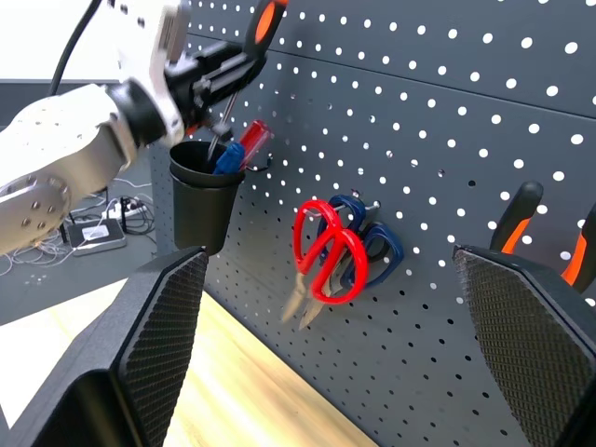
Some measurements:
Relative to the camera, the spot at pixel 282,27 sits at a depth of 336 millimeters.
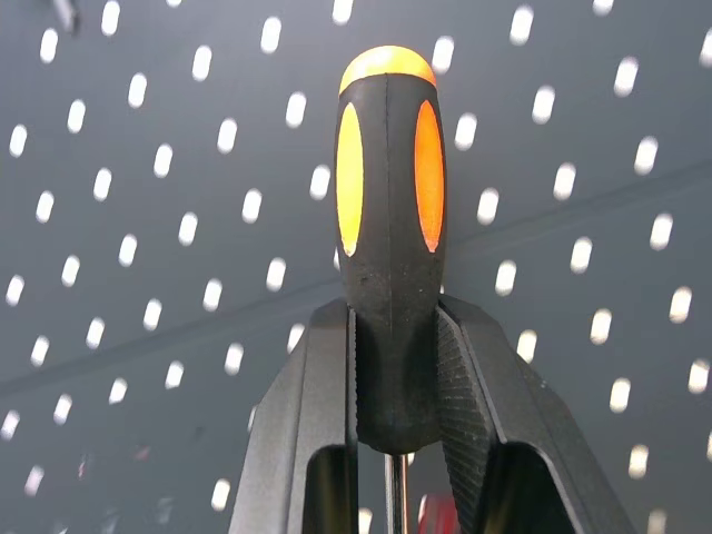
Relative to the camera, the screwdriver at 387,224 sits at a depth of 80 millimeters.
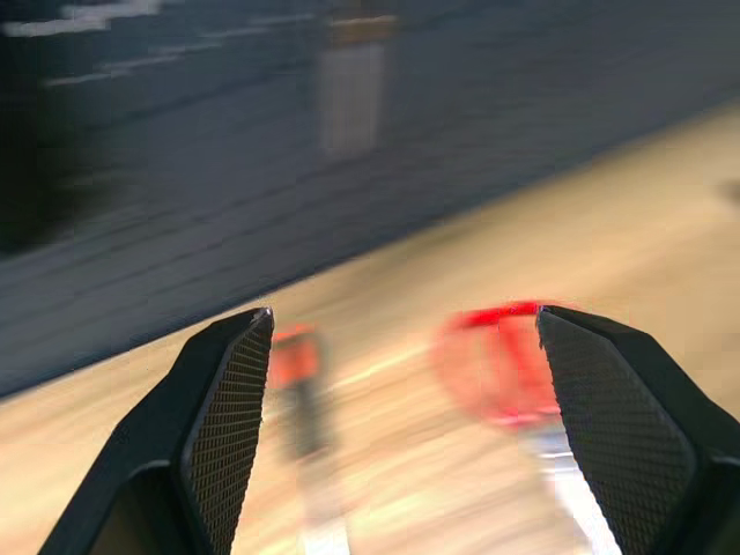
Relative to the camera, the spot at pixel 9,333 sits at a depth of 279 millimeters.
